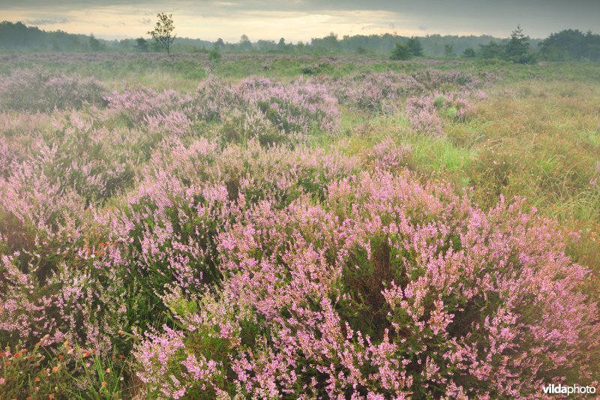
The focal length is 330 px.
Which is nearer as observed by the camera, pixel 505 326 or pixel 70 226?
pixel 505 326

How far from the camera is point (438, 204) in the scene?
241 centimetres

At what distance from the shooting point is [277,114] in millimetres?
6930

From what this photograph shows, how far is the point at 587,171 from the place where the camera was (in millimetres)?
4328

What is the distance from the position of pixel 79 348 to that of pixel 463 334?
7.32 ft

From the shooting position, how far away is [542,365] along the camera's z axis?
170cm

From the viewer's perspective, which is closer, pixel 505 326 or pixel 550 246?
pixel 505 326

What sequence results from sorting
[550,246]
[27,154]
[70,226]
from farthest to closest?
1. [27,154]
2. [70,226]
3. [550,246]

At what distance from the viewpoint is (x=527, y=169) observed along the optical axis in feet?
13.9

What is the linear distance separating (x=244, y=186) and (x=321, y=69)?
64.8 feet

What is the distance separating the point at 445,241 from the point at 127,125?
7.27m

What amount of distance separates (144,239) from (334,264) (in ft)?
5.46

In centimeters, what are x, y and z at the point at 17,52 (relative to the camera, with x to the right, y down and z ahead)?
(-3654, -1902, 4259)

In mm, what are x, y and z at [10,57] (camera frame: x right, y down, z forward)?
(-23557, -11580, 26750)

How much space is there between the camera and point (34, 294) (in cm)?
219

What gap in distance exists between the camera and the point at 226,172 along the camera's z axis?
12.3ft

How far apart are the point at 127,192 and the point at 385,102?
734 centimetres

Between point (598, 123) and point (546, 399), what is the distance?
7850 mm

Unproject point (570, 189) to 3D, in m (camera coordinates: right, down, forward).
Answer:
(3.27, -0.13, 3.98)

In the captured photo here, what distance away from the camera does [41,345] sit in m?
2.03

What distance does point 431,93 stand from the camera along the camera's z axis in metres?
10.1

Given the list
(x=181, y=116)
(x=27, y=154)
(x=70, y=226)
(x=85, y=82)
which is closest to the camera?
(x=70, y=226)
